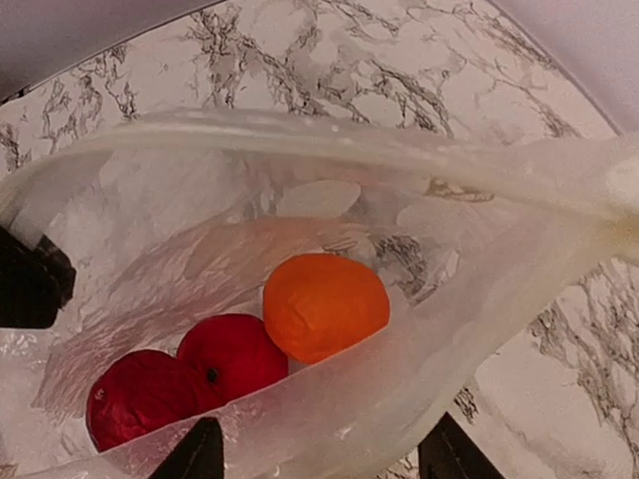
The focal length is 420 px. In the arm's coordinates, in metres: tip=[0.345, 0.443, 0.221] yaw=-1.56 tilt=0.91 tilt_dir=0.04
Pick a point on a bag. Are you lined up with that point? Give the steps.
Bag: at (460, 221)
Where the gripper would land if it went straight down: (324, 423)
Offset right in the picture ≈ 0.125 m
Offset up in the picture ≈ 0.164 m
Picture right, in the arm's axes = (cos(yaw), sin(yaw)) = (cos(-1.56), sin(-1.56)) = (0.011, -1.000)
Picture up, in the arm's axes = (-sin(yaw), cos(yaw)) = (1.000, 0.011)
Move = offset right × picture right + offset up × picture up = 0.125 × (0.011, -1.000) + 0.164 × (1.000, 0.011) = (0.165, -0.123) m
New position = tip + move = (0.345, 0.443) + (0.165, -0.123) = (0.510, 0.320) m
Length of the move = √(0.165² + (-0.123)²) = 0.206 m
Lined up (within 0.02 m)? 0.206 ≥ 0.02, so no
